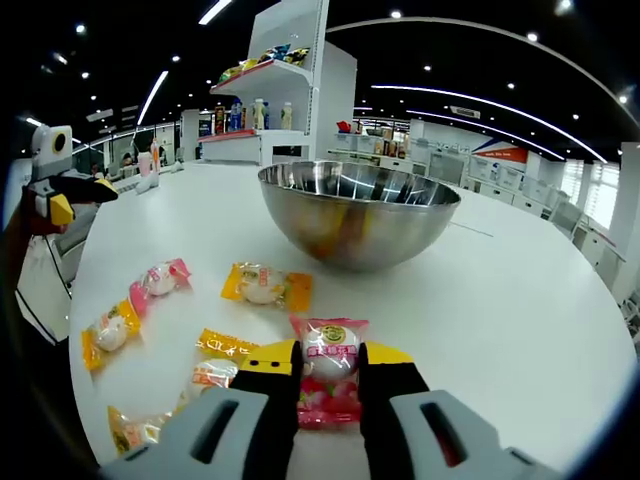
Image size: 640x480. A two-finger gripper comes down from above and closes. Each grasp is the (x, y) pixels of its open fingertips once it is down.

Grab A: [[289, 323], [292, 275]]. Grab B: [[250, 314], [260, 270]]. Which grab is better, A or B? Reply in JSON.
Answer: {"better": "B", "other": "slips"}

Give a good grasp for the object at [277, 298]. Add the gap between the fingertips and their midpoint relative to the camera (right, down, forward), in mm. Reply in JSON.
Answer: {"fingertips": [[262, 326], [264, 263]], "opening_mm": 81, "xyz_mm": [-55, 41, 169]}

